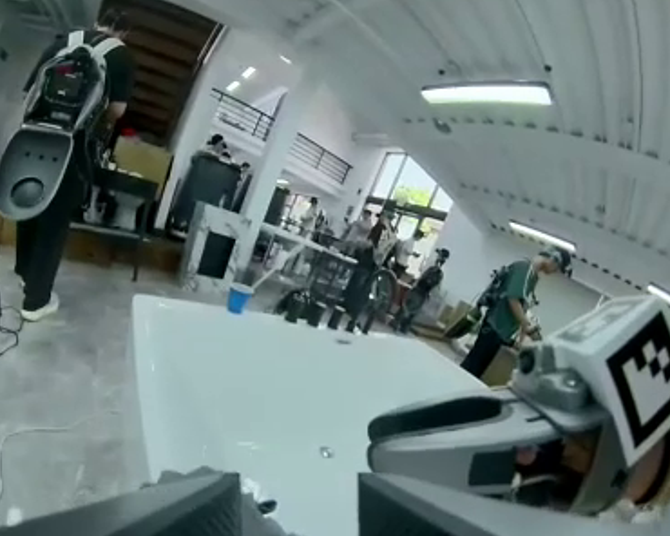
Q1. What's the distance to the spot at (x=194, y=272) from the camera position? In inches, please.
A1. Looks like 90.6 in.

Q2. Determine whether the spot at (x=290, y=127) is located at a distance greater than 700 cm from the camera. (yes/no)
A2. No

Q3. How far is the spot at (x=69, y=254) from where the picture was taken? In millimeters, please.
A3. 1826 mm or so.

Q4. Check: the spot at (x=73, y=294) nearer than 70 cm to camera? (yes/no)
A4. No

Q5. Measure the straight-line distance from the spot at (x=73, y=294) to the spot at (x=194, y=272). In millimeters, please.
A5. Looks like 1057 mm.

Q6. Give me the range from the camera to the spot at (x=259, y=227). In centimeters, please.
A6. That's 300.8 cm.

